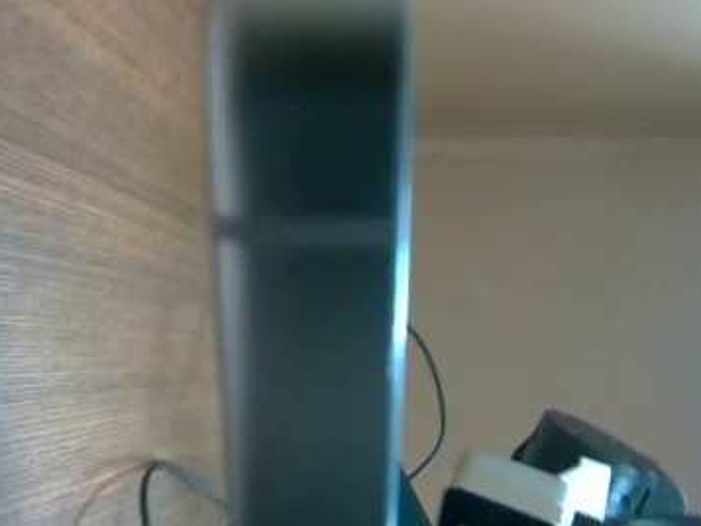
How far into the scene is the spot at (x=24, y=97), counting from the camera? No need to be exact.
roughly 249 mm

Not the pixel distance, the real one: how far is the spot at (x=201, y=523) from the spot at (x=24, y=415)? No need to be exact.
roughly 216 mm

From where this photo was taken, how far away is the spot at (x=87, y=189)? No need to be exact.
roughly 292 mm

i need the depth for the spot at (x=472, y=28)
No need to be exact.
roughly 623 mm

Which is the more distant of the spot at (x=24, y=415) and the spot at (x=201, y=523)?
the spot at (x=201, y=523)

